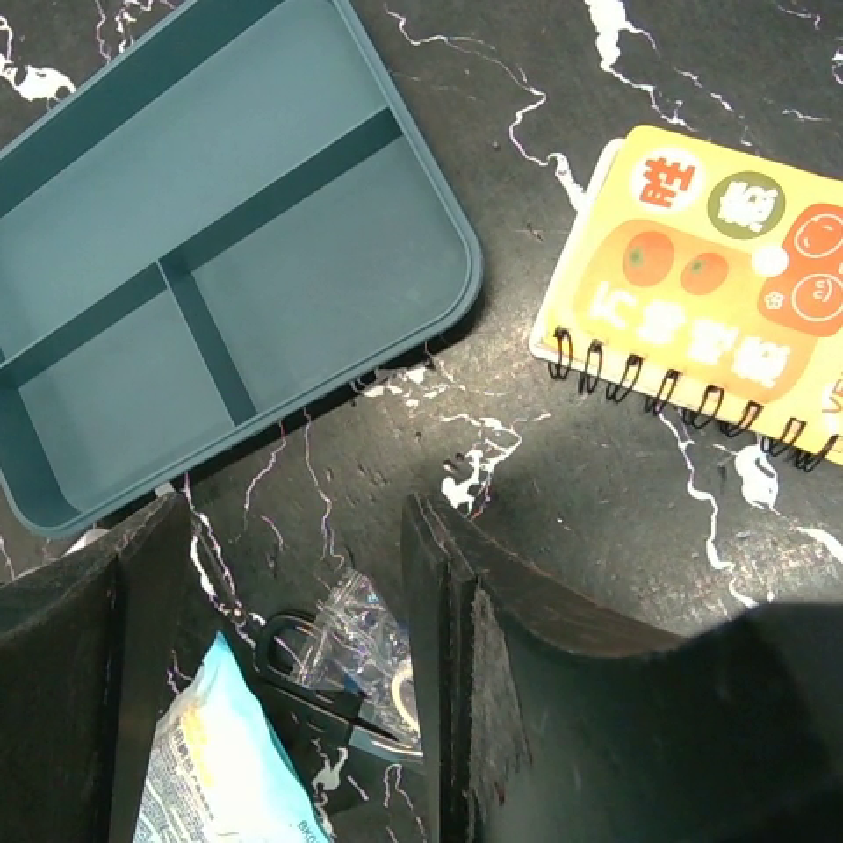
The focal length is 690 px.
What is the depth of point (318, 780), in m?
0.28
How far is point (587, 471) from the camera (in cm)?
24.2
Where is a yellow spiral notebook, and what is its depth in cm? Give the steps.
Location: (726, 299)
Edge pixels: (697, 411), (786, 165)
Size in pixels = √((786 - 697)² + (411 - 165)²) = 262 px
Actual size ≈ 8.1 cm
Distance = focal length × actual size / size in pixels = 690 × 8.1 / 262 = 21.3 cm
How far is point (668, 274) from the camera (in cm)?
22.2
